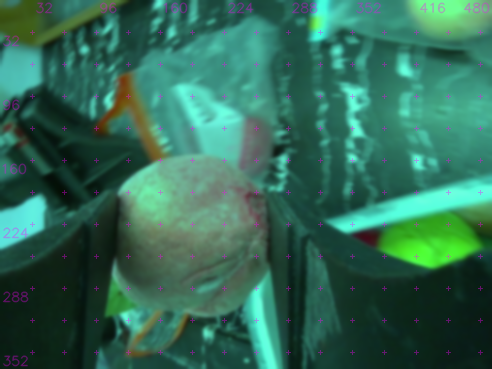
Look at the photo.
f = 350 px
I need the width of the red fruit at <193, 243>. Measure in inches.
2.3 inches.
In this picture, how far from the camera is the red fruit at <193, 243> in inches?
4.9 inches.
